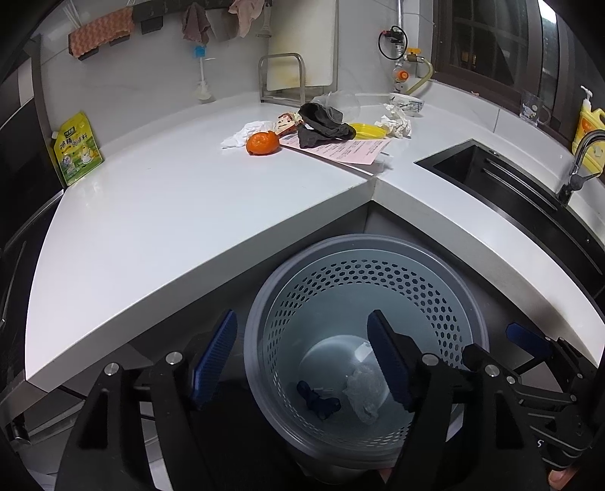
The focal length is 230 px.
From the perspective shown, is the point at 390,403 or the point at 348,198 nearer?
the point at 348,198

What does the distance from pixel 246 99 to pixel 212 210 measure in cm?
61.2

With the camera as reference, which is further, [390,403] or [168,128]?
[168,128]

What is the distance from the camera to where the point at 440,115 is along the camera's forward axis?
57.7cm

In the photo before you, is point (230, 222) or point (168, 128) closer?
point (230, 222)

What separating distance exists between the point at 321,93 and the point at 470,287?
609mm

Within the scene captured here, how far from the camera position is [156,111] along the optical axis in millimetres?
464

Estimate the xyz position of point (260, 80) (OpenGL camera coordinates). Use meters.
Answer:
(-0.138, 0.566, -0.594)

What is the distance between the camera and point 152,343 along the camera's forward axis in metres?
0.201

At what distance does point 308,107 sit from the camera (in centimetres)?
30.8

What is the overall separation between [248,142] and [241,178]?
0.249 feet

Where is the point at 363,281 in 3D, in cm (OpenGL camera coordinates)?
(9.0, -4.1, -33.7)

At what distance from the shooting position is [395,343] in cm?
8.5

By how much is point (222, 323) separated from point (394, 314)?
32.5 centimetres

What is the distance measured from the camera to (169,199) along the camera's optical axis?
0.244 metres

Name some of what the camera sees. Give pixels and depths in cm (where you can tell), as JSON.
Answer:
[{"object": "cutting-board rack", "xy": [282, 79], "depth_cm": 53.8}, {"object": "clear cup", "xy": [340, 100]}, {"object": "black sink", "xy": [492, 166], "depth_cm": 44.6}, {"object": "crumpled clear plastic bag", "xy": [363, 393]}, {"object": "yellow-green pouch", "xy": [76, 151]}, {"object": "grey perforated trash bin", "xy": [378, 246], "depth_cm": 28.8}]

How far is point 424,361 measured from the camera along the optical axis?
0.226 ft

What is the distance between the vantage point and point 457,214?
22.2cm
